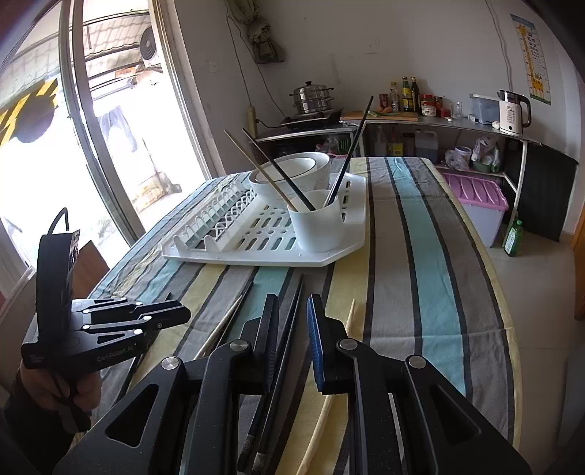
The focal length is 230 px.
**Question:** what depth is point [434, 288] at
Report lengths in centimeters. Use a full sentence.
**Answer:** In this image, the depth of point [434, 288] is roughly 21.4 cm.

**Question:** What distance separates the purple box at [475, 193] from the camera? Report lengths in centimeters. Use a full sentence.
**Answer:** The z-distance from the camera to the purple box at [475, 193] is 96.1 cm.

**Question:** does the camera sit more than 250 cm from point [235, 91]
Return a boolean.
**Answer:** False

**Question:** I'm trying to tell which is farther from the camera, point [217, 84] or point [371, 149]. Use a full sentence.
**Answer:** In terms of distance to the camera, between point [217, 84] and point [371, 149] the larger belongs to point [371, 149].

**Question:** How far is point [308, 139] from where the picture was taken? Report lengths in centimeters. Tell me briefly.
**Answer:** Point [308, 139] is at a depth of 140.4 cm.

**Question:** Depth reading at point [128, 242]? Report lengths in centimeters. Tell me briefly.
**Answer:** Point [128, 242] appears at a camera distance of 96.8 cm.

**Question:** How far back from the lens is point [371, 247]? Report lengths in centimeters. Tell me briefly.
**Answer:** Point [371, 247] sits 29.5 cm from the camera.

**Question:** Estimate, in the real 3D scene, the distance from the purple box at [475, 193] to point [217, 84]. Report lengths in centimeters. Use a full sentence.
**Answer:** The actual distance between the purple box at [475, 193] and point [217, 84] is close to 168.7 cm.

